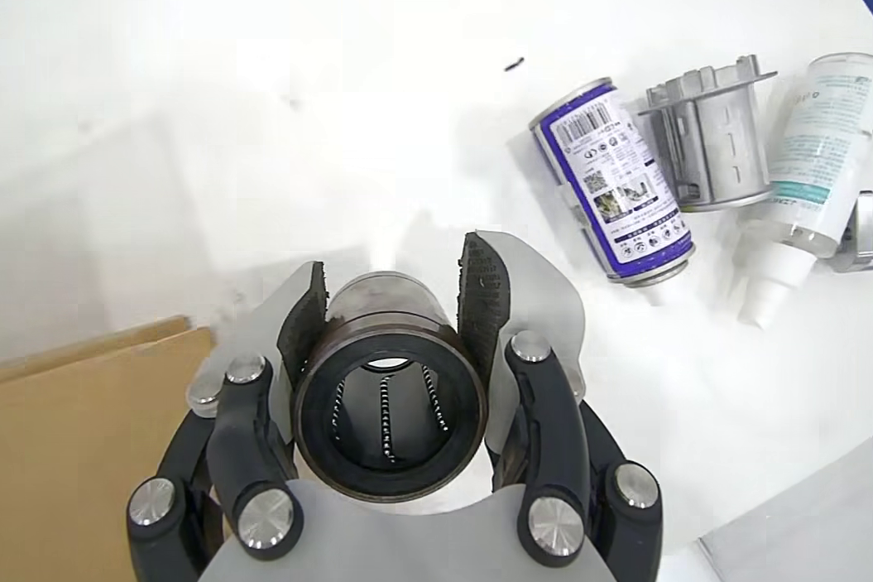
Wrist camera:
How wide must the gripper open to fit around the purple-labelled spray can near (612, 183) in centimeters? approx. 4.5 cm
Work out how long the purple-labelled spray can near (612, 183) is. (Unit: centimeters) approx. 9.7 cm
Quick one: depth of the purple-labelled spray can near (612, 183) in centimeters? approx. 17.9 cm
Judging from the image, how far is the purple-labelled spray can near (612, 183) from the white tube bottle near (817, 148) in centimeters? approx. 10.2 cm
